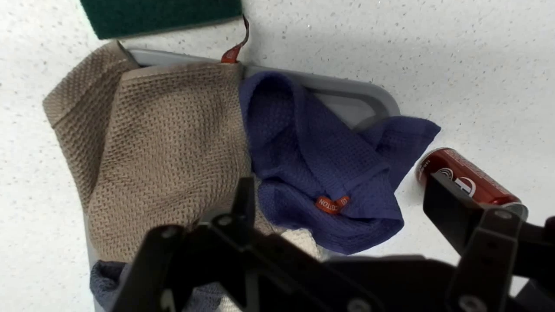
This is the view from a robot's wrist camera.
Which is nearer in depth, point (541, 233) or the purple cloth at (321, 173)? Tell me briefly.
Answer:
I'd say point (541, 233).
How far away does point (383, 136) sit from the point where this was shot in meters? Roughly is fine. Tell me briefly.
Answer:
Around 0.34 metres.
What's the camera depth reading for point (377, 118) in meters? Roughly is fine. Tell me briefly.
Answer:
About 0.33 metres from the camera.
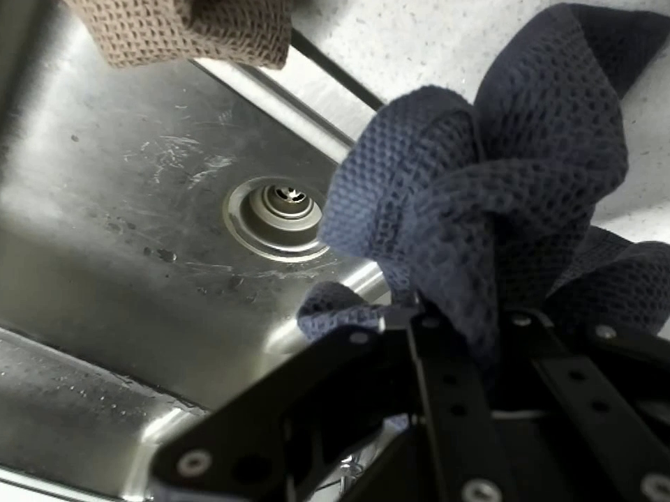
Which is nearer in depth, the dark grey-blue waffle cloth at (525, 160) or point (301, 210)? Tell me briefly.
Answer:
I'd say the dark grey-blue waffle cloth at (525, 160).
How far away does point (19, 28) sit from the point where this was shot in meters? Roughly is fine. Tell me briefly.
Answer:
Around 0.38 metres.
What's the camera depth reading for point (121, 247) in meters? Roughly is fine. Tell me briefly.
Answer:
About 0.56 metres from the camera.
